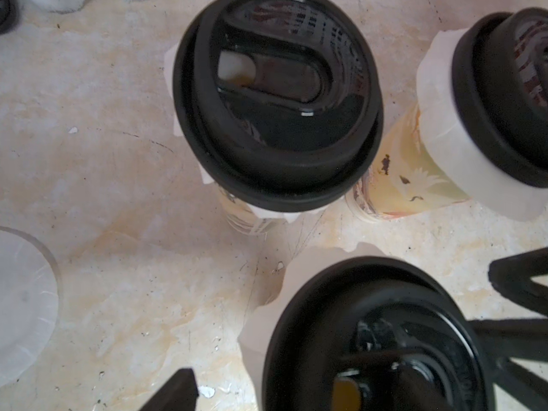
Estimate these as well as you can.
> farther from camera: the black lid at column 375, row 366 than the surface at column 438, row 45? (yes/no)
no
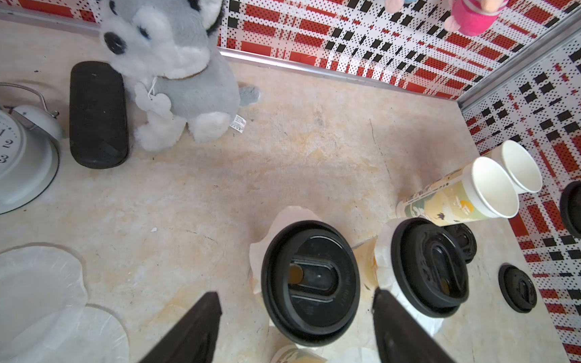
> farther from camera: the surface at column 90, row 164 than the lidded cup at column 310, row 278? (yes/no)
yes
